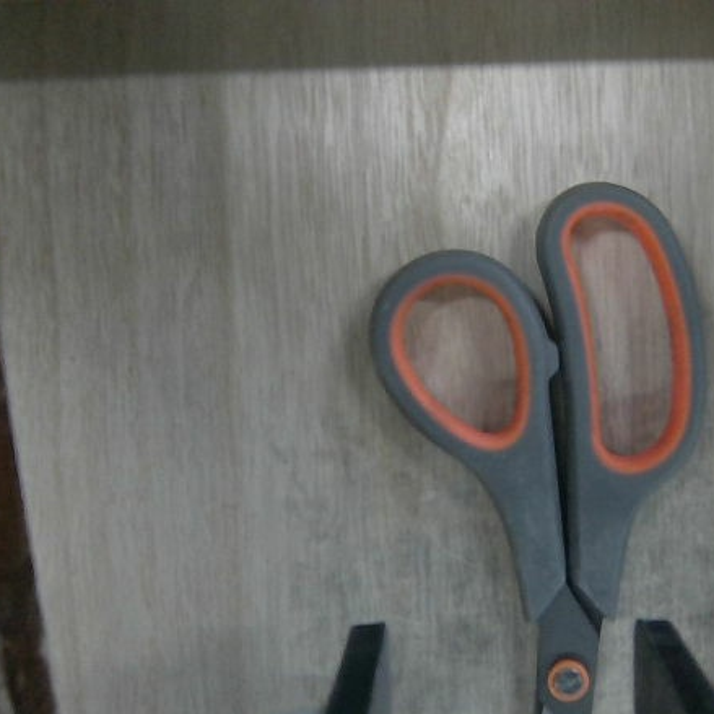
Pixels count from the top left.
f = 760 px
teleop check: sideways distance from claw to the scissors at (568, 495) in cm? Right by 1.6 cm.
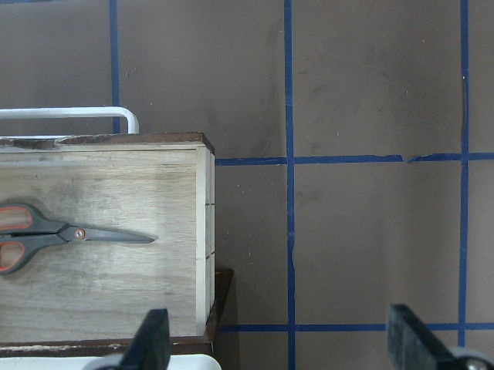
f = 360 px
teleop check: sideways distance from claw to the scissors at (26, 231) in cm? Left by 25.6 cm.
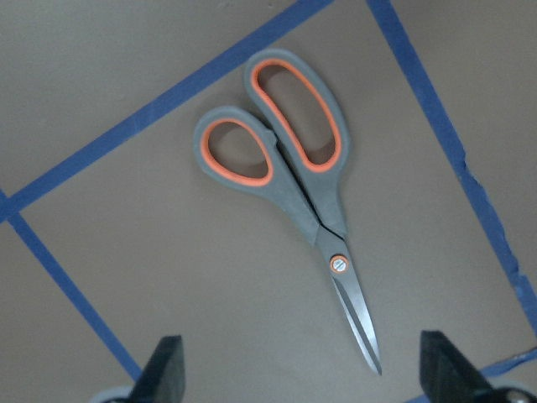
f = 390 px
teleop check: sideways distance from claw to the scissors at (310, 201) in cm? Right by 1.0 cm.
